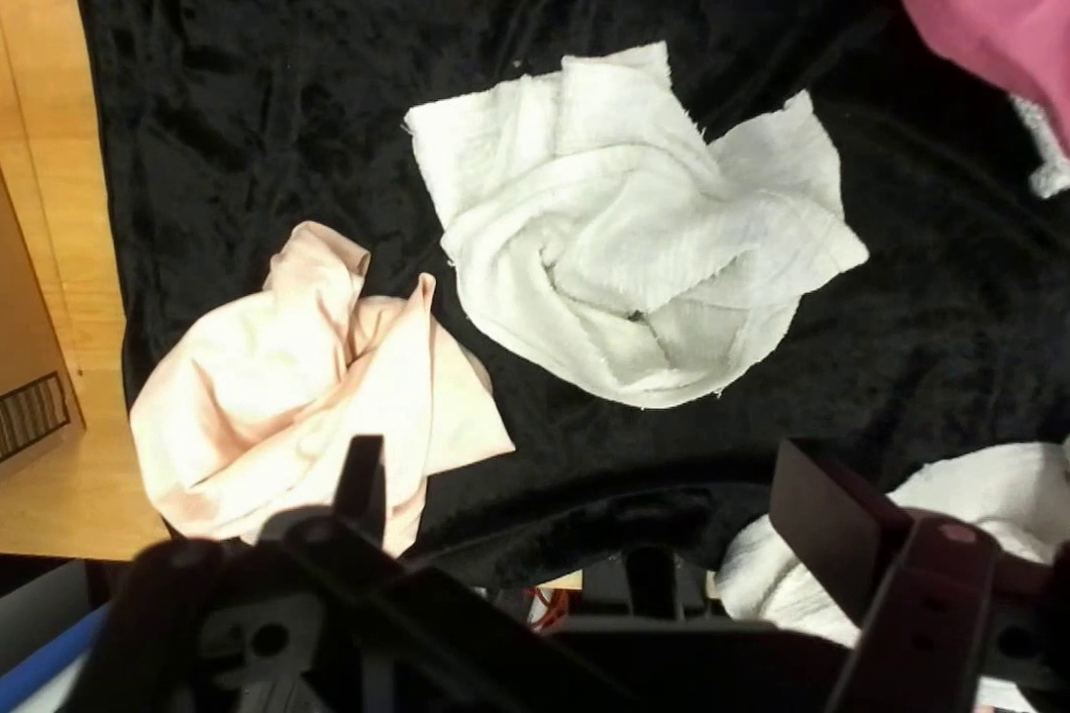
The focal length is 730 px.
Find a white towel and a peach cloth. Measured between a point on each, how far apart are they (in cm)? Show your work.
White towel: at (629, 249), depth ≈ 35.5 cm
Peach cloth: at (284, 397), depth ≈ 39.9 cm
Offset in the image plane ≈ 19.3 cm
Depth offset = 39.9 − 35.5 = 4.4 cm
Distance = √(offset in the image plane² + depth offset²) = √(19.3² + 4.4²) = 19.8 cm
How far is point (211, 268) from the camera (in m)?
0.46
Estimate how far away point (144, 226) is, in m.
0.45
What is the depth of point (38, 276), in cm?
48.0
